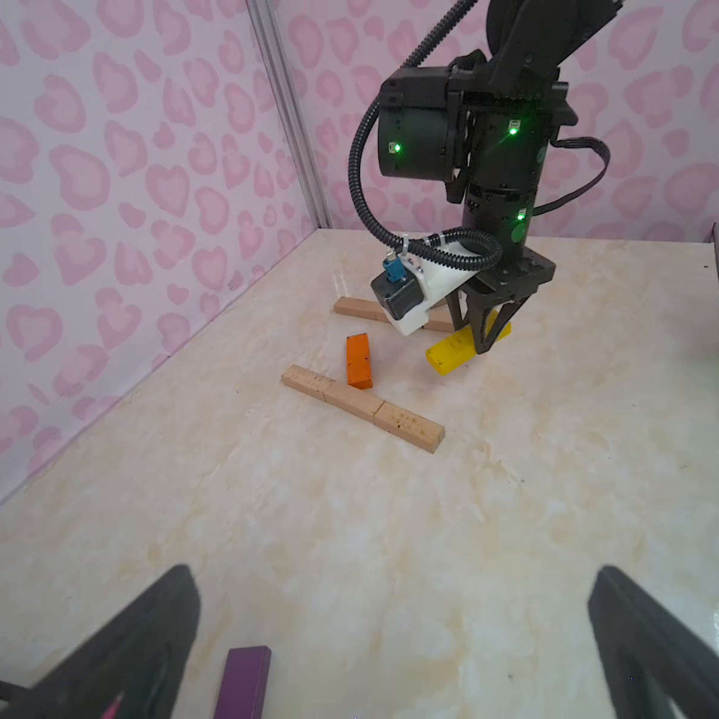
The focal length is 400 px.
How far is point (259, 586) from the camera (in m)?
0.343
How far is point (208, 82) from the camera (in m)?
0.653
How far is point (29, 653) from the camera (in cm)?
33.8
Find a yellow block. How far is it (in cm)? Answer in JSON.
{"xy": [451, 353], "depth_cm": 41.9}
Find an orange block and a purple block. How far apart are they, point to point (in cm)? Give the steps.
Orange block: pixel (359, 378), depth ~ 48.7 cm
Purple block: pixel (247, 662), depth ~ 29.0 cm
Difference across the image ~ 19.3 cm
Depth difference = 48.7 - 29.0 = 19.7 cm
Distance = sqrt(difference across the image**2 + depth difference**2) = sqrt(19.3**2 + 19.7**2) = 27.6 cm
